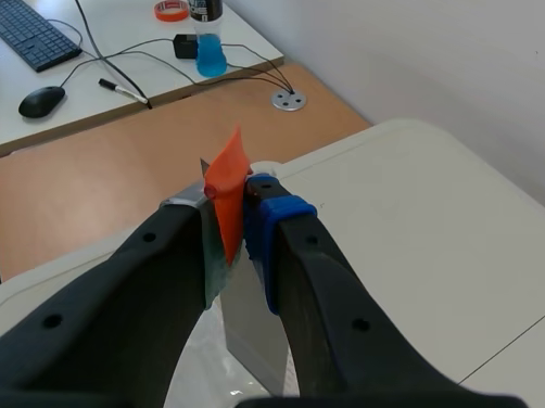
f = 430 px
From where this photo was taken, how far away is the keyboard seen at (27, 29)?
41.6 inches.
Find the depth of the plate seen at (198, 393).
12.9 inches.
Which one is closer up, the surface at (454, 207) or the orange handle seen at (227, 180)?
The orange handle seen at (227, 180).
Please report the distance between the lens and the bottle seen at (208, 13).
33.3 inches.
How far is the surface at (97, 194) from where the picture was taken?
29.3 inches.
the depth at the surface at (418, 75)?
27.6 inches.
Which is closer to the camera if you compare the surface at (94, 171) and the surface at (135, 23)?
The surface at (94, 171).
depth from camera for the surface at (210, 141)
32.8 inches.
